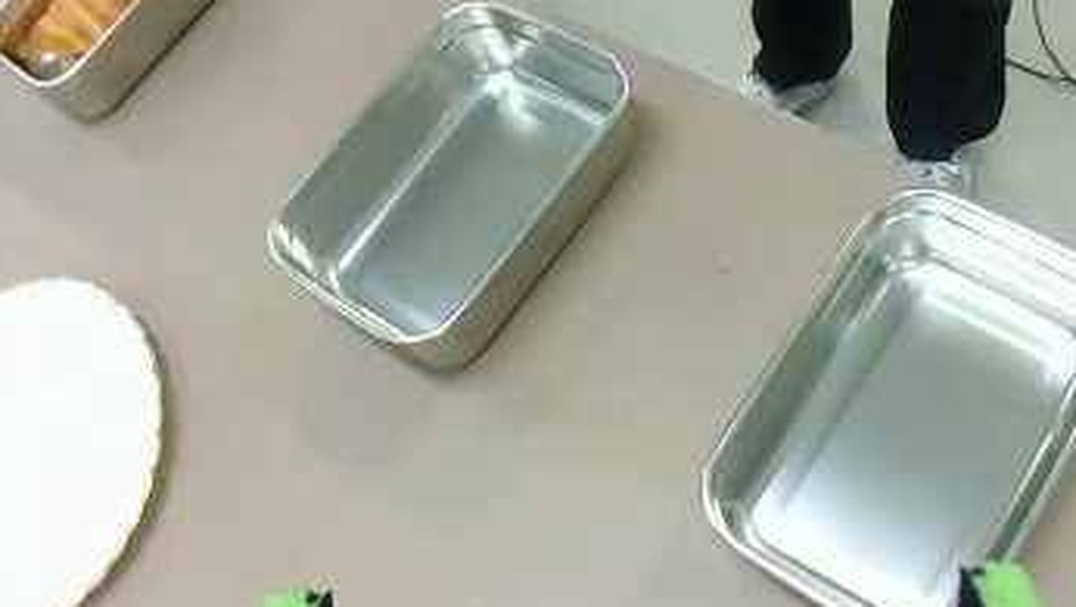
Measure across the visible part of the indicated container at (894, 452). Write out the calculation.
True size: about 13.6 cm
Edge pixels: (793, 329), (1051, 493)
Size in the image = sqrt((1051 - 793)^2 + (493 - 329)^2) = 306 px
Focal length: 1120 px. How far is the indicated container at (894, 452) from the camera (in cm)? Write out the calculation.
Depth = focal length * true size / size in the image = 1120 * 13.6 / 306 = 49.8 cm
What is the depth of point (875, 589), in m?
0.475
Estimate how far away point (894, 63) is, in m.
1.368
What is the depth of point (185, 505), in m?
0.572
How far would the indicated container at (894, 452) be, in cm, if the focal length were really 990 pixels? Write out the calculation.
Depth = focal length * true size / size in the image = 990 * 13.6 / 306 = 44.0 cm
